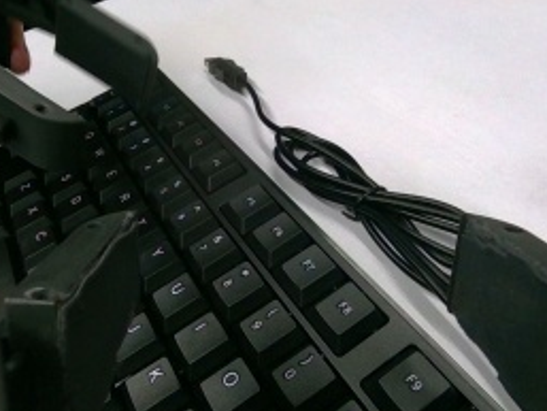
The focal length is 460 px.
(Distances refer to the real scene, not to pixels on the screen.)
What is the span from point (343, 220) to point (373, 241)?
0.72 inches

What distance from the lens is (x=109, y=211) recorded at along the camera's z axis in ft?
0.625

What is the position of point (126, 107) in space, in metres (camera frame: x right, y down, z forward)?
(-0.078, -0.052, 0.240)

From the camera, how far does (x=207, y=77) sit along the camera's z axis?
0.287 m

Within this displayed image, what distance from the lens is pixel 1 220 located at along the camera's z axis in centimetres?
20.0

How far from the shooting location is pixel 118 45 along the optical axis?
180 millimetres

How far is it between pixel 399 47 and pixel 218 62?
0.107 metres

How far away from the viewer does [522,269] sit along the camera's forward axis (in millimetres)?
79

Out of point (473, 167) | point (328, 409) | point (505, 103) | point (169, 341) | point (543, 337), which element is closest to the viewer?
point (543, 337)

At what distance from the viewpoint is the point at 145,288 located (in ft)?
0.534

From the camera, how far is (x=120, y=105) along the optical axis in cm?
24.3

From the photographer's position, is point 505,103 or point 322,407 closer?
point 322,407

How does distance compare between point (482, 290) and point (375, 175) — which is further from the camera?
point (375, 175)

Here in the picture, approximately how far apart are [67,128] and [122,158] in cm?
7.9

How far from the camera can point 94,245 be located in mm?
79

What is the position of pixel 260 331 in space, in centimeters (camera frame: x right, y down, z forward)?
(-0.4, 3.8, 14.0)

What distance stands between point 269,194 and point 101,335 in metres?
0.109

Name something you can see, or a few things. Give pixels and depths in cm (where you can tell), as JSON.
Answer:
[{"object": "cable", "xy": [373, 209]}, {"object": "loose USB plug", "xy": [222, 67], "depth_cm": 27.3}]
